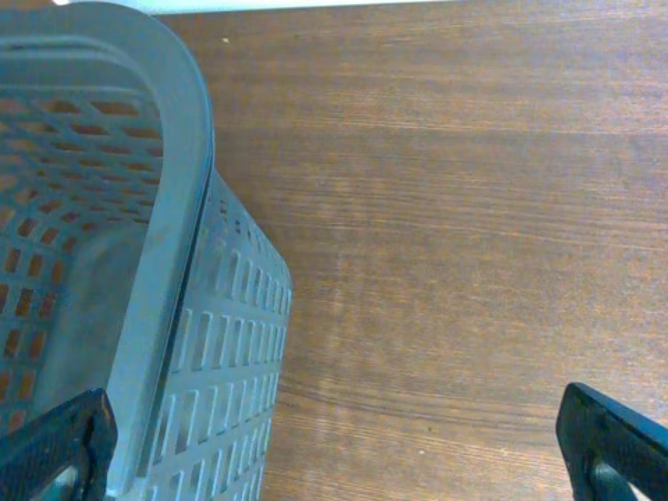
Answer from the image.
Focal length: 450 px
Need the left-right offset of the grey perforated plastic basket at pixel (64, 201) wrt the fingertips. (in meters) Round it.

0.24 meters to the left

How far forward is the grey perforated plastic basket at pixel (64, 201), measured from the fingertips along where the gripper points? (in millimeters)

295 millimeters

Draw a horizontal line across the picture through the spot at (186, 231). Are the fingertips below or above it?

below

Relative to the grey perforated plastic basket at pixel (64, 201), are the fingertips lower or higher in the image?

lower

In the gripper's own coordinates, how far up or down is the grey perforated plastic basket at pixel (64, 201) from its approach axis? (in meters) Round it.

0.06 meters down

